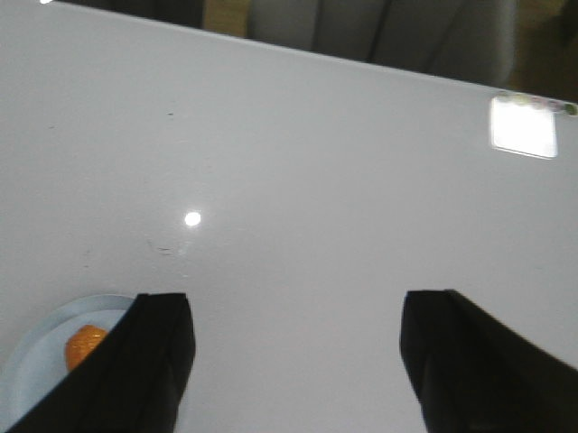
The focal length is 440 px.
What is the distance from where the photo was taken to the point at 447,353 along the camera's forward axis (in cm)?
9.0

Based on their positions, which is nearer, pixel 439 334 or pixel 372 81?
pixel 439 334

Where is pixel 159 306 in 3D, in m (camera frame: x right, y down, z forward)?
(-0.030, 0.024, 0.106)

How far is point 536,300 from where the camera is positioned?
57.3cm

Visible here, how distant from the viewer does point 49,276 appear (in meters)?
0.532

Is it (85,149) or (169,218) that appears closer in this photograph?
(169,218)

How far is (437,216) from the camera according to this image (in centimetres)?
62.2

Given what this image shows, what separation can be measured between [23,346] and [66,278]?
0.276 ft

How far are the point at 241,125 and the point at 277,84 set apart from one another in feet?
0.341

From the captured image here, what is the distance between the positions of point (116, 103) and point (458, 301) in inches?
26.00

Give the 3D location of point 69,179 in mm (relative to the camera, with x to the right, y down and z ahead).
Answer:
(-290, -36, 598)

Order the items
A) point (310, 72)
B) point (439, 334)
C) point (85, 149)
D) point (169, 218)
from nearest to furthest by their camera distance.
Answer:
point (439, 334) < point (169, 218) < point (85, 149) < point (310, 72)

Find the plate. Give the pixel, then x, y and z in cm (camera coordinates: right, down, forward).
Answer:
(45, 353), at (-26.1, 16.0, 48.7)

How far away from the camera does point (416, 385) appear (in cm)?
10.0

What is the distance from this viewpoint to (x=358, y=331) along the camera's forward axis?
1.742ft

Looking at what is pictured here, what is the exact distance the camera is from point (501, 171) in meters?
0.672

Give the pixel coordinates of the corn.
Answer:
(83,347)

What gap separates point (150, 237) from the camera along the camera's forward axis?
0.567 m

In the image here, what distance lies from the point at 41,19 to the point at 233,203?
18.43 inches
